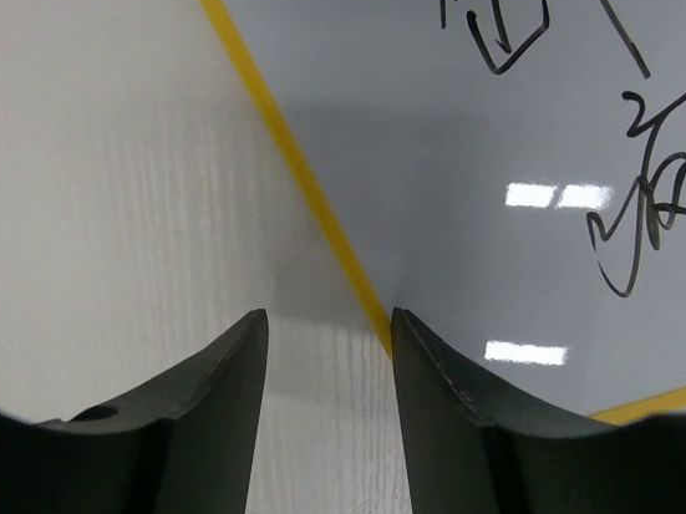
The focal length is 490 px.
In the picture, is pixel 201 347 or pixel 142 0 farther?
pixel 201 347

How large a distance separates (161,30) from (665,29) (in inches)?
5.52

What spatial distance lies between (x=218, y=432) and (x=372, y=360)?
84mm

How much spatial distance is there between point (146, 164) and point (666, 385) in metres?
0.180

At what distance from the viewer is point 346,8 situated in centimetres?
13.8

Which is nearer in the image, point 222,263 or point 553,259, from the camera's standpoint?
point 553,259

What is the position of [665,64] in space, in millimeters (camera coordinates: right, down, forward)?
(83, -50, 127)

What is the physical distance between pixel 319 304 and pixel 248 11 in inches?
3.65

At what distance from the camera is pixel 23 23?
0.156m

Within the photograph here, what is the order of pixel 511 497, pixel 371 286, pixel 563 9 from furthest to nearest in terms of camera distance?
pixel 371 286 > pixel 563 9 > pixel 511 497

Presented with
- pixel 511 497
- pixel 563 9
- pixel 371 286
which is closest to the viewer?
pixel 511 497

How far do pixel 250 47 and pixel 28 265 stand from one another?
4.70 inches

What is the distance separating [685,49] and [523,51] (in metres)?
0.039

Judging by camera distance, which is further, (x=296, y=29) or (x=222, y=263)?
(x=222, y=263)

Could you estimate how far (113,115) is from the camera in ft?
0.520

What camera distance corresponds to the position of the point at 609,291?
14.5 centimetres

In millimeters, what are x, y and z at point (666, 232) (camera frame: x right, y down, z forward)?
(91, -7, 138)

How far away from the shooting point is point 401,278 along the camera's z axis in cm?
15.6

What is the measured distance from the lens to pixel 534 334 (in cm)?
15.2

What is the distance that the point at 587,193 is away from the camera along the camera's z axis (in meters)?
0.139

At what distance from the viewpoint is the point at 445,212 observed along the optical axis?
148mm

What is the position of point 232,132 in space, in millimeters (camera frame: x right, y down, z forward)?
(-35, -39, 153)

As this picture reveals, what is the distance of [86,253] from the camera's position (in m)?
0.175
